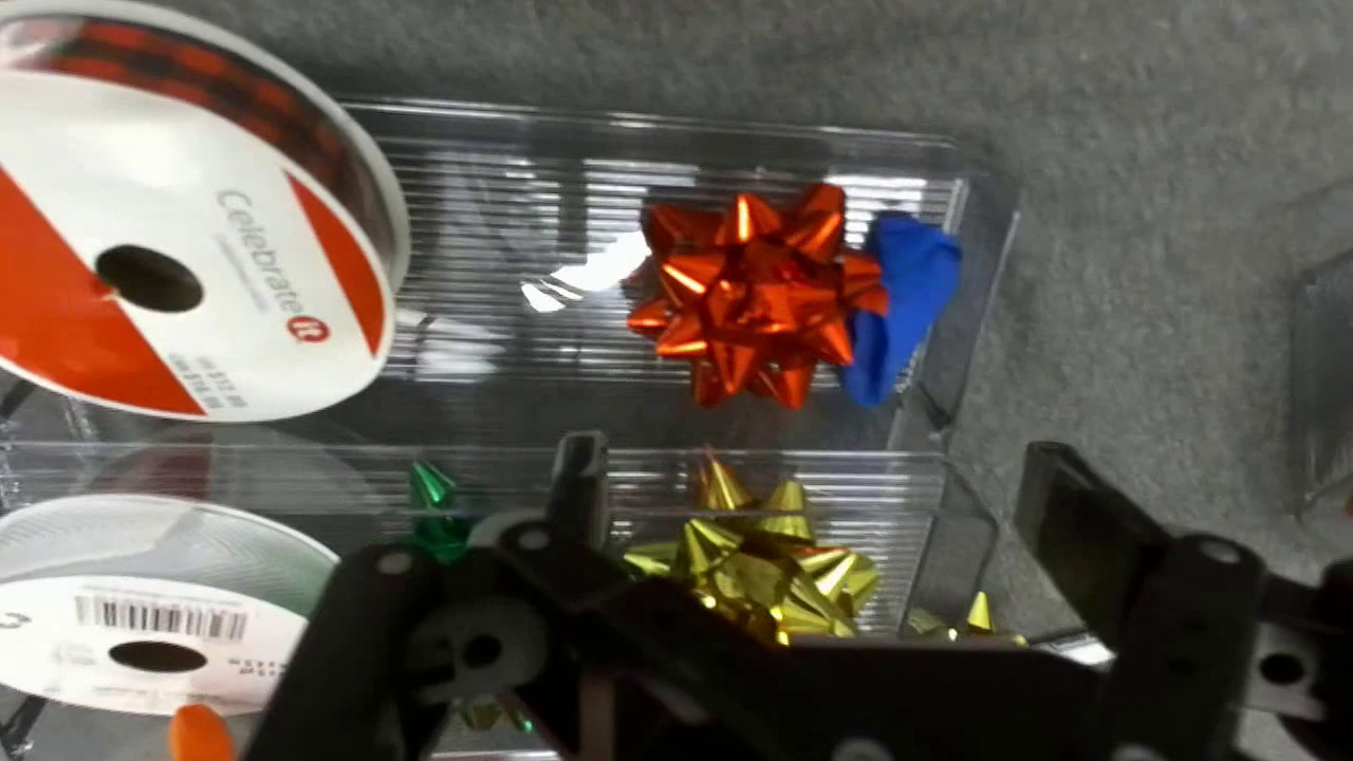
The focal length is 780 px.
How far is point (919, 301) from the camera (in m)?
0.220
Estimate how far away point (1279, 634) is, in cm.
11.0
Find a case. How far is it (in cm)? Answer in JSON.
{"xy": [635, 119], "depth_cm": 20.2}
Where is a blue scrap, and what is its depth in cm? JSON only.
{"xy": [908, 297], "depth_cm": 21.9}
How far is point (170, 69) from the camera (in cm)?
13.7
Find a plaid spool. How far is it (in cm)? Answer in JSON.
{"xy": [210, 210], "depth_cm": 14.9}
